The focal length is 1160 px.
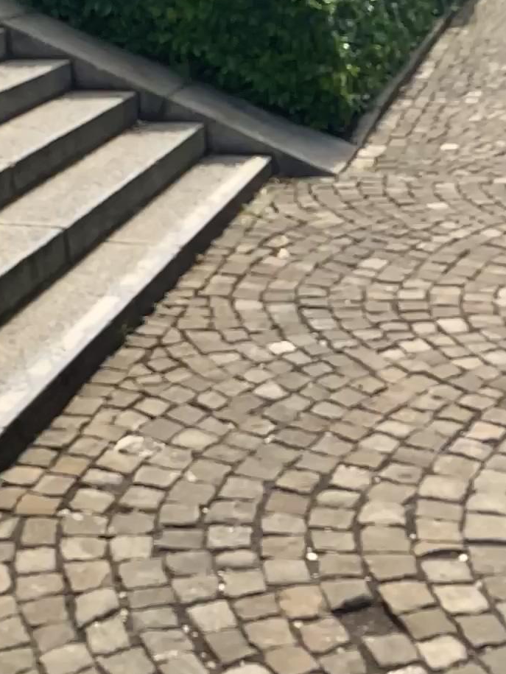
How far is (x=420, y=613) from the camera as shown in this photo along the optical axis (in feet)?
7.91

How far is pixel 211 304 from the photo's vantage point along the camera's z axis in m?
4.08

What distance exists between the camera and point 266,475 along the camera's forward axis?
116 inches

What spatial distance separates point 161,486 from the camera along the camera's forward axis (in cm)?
290

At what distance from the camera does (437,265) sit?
4452 mm

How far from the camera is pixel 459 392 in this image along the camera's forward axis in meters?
3.40

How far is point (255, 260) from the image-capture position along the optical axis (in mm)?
4531

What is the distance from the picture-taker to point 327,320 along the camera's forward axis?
3945 millimetres

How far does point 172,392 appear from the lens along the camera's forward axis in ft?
11.2
